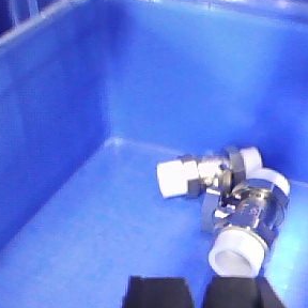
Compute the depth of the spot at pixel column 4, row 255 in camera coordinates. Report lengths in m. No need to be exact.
Approximately 0.42 m.

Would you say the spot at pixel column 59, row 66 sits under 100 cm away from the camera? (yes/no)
Yes

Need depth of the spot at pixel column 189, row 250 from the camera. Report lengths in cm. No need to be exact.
About 42 cm from the camera.

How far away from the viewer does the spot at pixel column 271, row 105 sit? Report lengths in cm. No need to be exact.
Roughly 46 cm.

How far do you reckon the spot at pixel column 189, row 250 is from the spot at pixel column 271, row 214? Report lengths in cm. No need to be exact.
I get 7 cm.

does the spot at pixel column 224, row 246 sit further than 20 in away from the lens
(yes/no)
No

